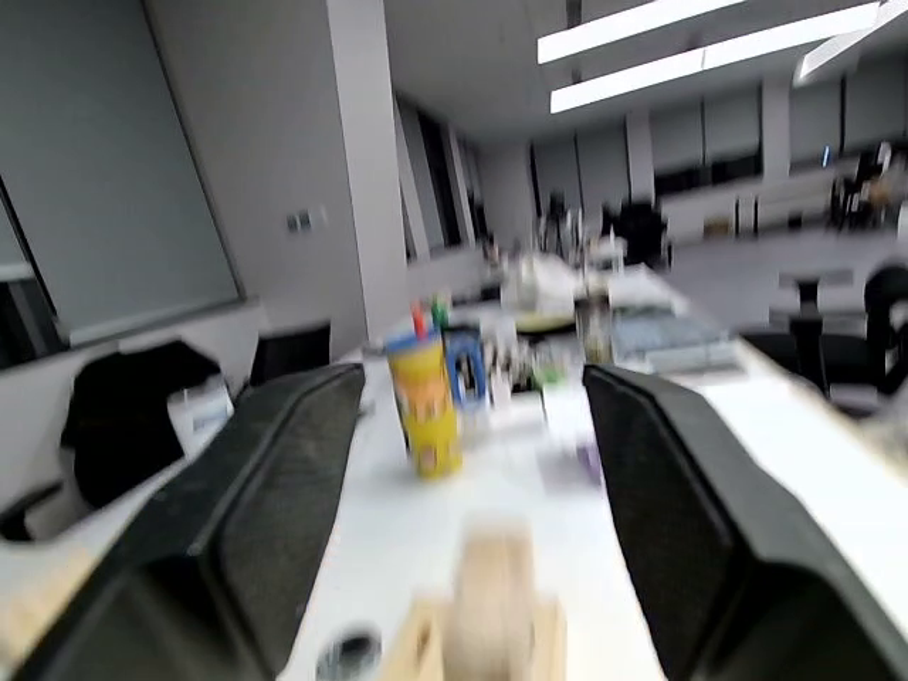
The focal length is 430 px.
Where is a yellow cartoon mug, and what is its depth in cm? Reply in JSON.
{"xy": [427, 412], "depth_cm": 60.0}
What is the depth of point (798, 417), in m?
0.586
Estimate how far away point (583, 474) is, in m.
0.566
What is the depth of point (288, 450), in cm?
6.6
